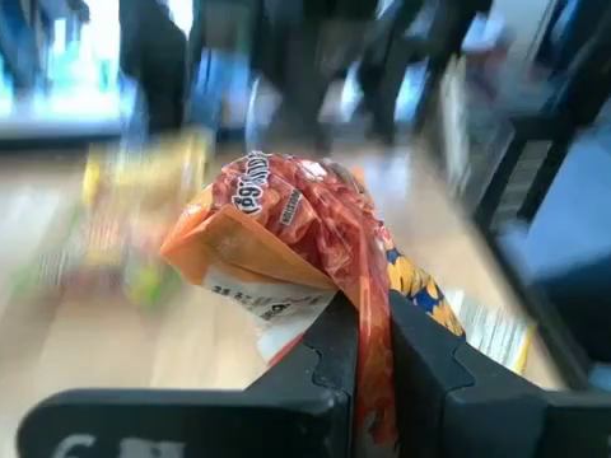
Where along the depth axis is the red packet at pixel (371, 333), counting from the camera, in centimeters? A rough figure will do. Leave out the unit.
8
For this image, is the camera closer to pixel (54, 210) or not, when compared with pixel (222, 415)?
no
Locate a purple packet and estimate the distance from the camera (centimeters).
not in the image
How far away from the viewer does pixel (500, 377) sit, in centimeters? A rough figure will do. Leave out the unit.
6
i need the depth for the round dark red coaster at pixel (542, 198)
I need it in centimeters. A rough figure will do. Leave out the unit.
not found
